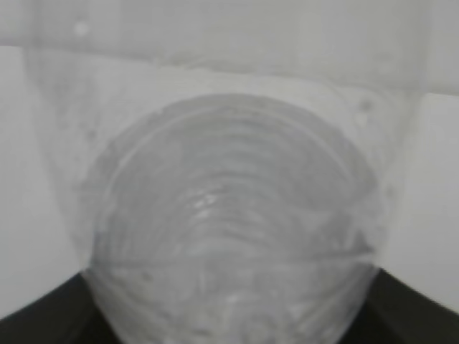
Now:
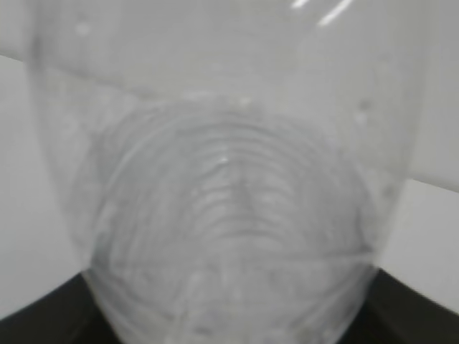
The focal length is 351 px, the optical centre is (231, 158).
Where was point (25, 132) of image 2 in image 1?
[11, 105]
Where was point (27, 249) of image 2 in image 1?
[17, 222]
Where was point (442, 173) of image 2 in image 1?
out of view
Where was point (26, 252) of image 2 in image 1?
[16, 226]
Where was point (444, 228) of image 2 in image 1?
out of view
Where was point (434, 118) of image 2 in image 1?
out of view
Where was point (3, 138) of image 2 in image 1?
out of view
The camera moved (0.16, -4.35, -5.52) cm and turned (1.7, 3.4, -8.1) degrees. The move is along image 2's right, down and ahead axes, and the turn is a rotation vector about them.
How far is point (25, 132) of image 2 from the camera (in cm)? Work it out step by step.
In image 1: (11, 105)
Lens distortion: small
Corrected for the turn = (11, 105) rotated by (-1.7, -3.4, 8.1) degrees = (-8, 81)
Parallax in y = 81 − 132 = -51 px
Pixels from centre = 81 − 158 = -77 px
Depth = (focal length × move down − pixels from centre × move ahead) ÷ parallax = (351 × (-4.35) − (-77) × (-5.52)) ÷ (-51) = (-1526.85 − 425.04) ÷ (-51) = -1951.89 ÷ (-51) = 38.3 cm
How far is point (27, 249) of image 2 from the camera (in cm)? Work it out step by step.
In image 1: (17, 222)
Lens distortion: small
Corrected for the turn = (17, 222) rotated by (-1.7, -3.4, 8.1) degrees = (-22, 202)
Parallax in x = -22 − 27 = -49 px
Pixels from centre = -22 − 231 = -253 px
Depth = (focal length × move right − pixels from centre × move ahead) ÷ parallax = (351 × 0.16 − (-253) × (-5.52)) ÷ (-49) = (56.16 − 1396.56) ÷ (-49) = -1340.4 ÷ (-49) = 27.4 cm
